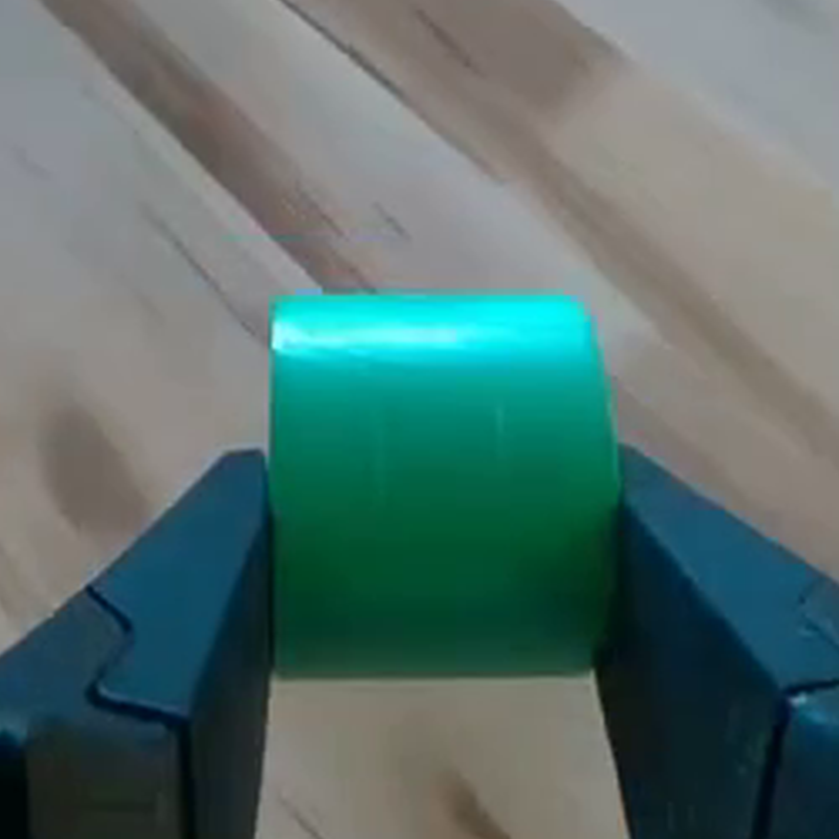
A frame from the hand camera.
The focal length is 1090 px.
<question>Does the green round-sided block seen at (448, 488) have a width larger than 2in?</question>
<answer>No.</answer>
